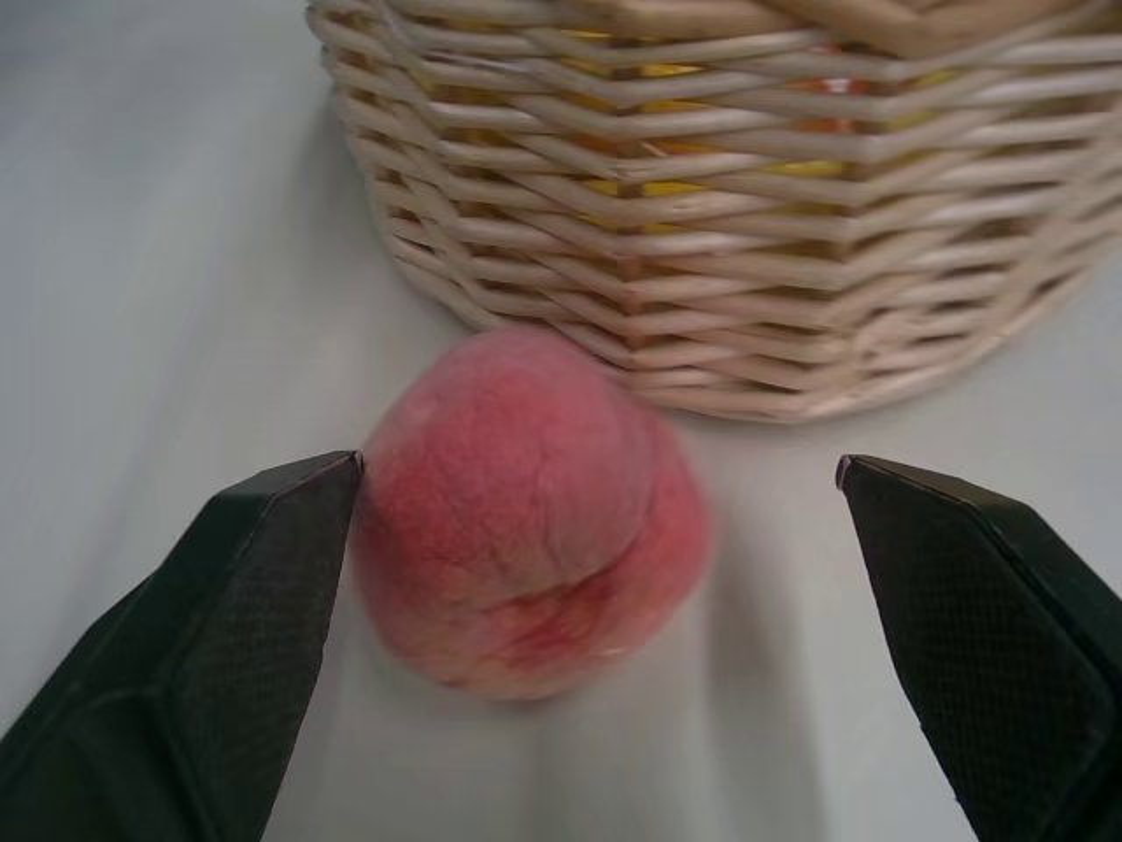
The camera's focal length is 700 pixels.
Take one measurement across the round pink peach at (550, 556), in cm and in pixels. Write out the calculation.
Physical span ≈ 5.6 cm
Edge pixels: (389, 412), (645, 641)
Span in pixels = √((645 − 389)² + (641 − 412)²) = 343 px
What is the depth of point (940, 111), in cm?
10.3
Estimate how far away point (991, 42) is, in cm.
9.3
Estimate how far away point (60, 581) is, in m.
0.15
